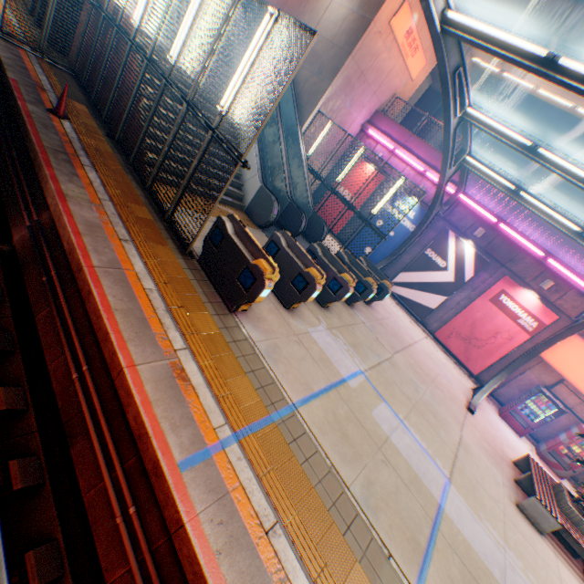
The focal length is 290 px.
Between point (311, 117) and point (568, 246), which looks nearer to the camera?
point (568, 246)

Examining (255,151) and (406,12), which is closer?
(255,151)

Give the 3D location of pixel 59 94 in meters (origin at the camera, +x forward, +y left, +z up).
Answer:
(8.98, 7.15, 6.08)

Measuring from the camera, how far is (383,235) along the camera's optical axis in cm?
1298

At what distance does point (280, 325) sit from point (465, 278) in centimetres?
1171

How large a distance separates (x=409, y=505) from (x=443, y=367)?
29.9 feet

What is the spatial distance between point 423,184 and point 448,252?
13.0 feet

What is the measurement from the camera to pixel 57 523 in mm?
3395

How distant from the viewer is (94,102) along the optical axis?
9812 mm

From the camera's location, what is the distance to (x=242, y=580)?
3047 millimetres

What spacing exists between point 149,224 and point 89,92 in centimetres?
772

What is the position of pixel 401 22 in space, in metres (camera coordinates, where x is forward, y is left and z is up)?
(14.03, -5.24, 12.96)

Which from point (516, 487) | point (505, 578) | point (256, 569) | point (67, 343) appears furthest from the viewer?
point (516, 487)

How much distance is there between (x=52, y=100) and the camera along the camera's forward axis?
838 cm

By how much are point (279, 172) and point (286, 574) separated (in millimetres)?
12994

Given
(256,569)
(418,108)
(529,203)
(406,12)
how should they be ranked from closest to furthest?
(256,569), (529,203), (406,12), (418,108)

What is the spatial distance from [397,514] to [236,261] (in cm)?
548

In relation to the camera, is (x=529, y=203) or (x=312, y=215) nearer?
(x=529, y=203)

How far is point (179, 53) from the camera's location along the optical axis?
7.00 metres

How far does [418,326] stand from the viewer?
51.8 feet

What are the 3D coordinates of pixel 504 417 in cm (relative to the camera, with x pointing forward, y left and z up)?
(1281, -931, -551)

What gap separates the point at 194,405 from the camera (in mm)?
4172

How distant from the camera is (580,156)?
27359mm
